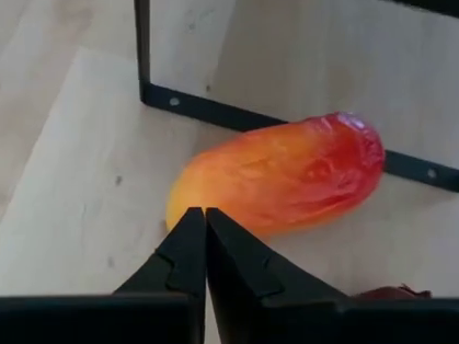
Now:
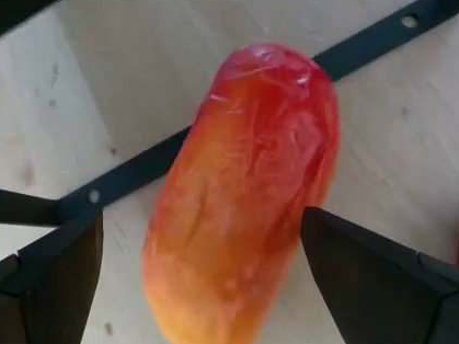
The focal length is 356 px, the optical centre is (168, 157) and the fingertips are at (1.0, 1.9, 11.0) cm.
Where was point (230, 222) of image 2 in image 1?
[273, 181]
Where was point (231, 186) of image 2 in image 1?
[291, 167]
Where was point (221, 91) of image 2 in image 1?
[331, 122]
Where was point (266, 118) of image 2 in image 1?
[340, 154]
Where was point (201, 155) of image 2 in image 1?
[289, 138]
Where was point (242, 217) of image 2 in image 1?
[282, 184]
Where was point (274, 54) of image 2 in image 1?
[370, 132]
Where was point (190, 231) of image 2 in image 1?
[248, 163]
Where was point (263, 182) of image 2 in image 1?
[307, 180]
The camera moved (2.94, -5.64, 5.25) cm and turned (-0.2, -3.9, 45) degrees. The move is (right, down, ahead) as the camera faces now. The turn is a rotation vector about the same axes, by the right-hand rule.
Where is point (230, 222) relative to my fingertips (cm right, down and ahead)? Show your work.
Match in image 1: (273, 181)
Lens distortion: small
Without the rotation = (273, 181) rotated by (0.2, 3.9, -45) degrees = (283, 88)
Parallax in y = 88 - 222 = -134 px
Pixels from centre = 88 - 157 = -69 px
Depth = (focal length * move down - pixels from centre * move ahead) / parallax = (356 * (-5.64) - (-69) * 5.25) / (-134) = (-2007.84 - (-362.25)) / (-134) = -1645.59 / (-134) = 12.3 cm
Right of the camera = (x - centre x) * depth / focal length = (230 - 168) * 12.3 / 356 = 2.1 cm
Down from the camera = (y - centre y) * depth / focal length = (222 - 157) * 12.3 / 356 = 2.2 cm
Offset = (right, down, depth) - fingertips = (2.1, 2.2, 12.3) - (1.0, 1.9, 11.0) = (1.1, 0.3, 1.3) cm
Would the fingertips close on that exact spot? maybe
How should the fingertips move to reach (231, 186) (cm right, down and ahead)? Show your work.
Match in image 1: (291, 167)
Lens distortion: small
Without the rotation = (291, 167) rotated by (0.2, 3.9, -45) degrees = (286, 65)
Parallax in y = 65 - 186 = -121 px
Pixels from centre = 65 - 157 = -92 px
Depth = (focal length * move down - pixels from centre * move ahead) / parallax = (356 * (-5.64) - (-92) * 5.25) / (-121) = (-2007.84 - (-483)) / (-121) = -1524.84 / (-121) = 12.6 cm
Right of the camera = (x - centre x) * depth / focal length = (231 - 168) * 12.6 / 356 = 2.2 cm
Down from the camera = (y - centre y) * depth / focal length = (186 - 157) * 12.6 / 356 = 1.0 cm
Offset = (right, down, depth) - fingertips = (2.2, 1.0, 12.6) - (1.0, 1.9, 11.0) = (1.2, -0.9, 1.6) cm
Would the fingertips close on that exact spot? no
